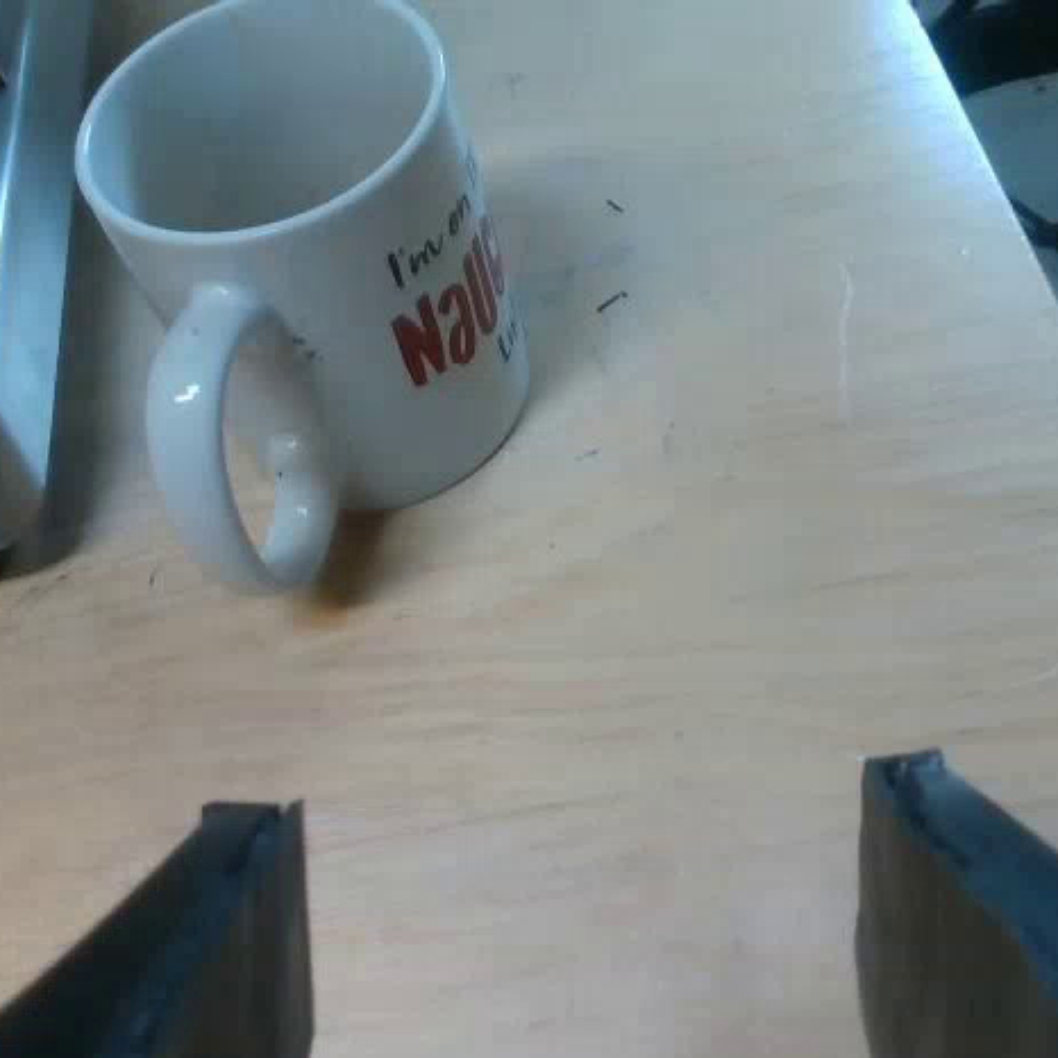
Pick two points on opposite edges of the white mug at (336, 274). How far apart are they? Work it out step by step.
Physical size: about 7.9 cm
Opposite edges: (159, 320), (496, 234)
Apparent size = sqrt((496 - 159)^2 + (320 - 234)^2) = 348 px
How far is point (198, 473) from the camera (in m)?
0.28
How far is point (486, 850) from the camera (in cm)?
29.6
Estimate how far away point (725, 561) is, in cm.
32.6
